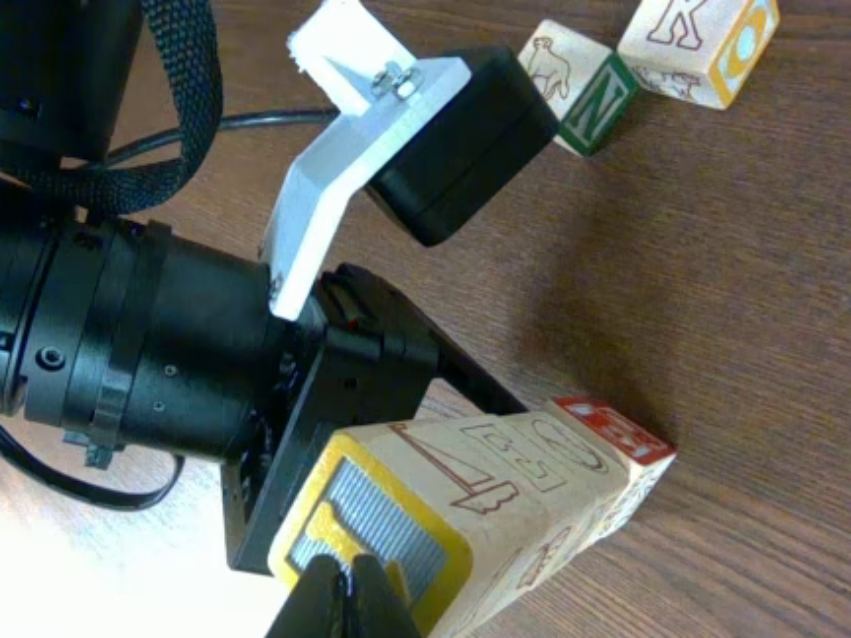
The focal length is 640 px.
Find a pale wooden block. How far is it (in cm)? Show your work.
Position in the image: (696, 40)
Edges: (619, 54), (759, 54)
Size in the image = 759 - 619 = 140 px
Actual size: about 4.3 cm
Distance from the camera = focal length * actual size / size in the image = 640 * 4.3 / 140 = 19.7 cm
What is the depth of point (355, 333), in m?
0.139
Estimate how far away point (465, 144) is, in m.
0.147
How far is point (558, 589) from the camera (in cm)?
22.9
